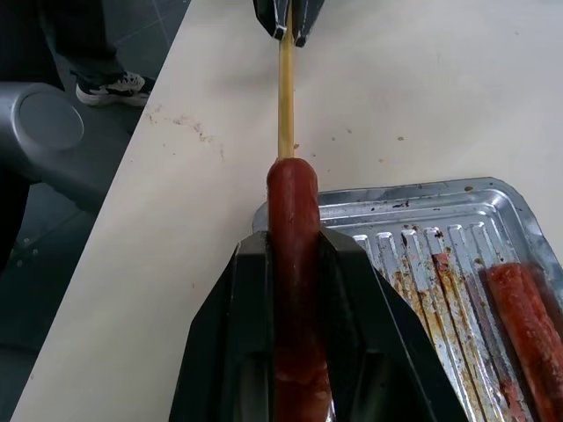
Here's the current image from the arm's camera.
From the viewpoint of this shot, is the sausage at 295,265 under 20 centimeters away?
A: Yes B: No
A
ok so the point at 13,105 and the point at 335,69, which one is further away from the camera in this shot
A: the point at 13,105 B: the point at 335,69
A
Camera-to-point at 73,161 range?
A: 17.2 centimeters B: 31.5 centimeters
B
Camera distance of the point at 110,246?
A: 3.6 centimeters B: 9.6 centimeters C: 5.9 centimeters D: 15.7 centimeters
D
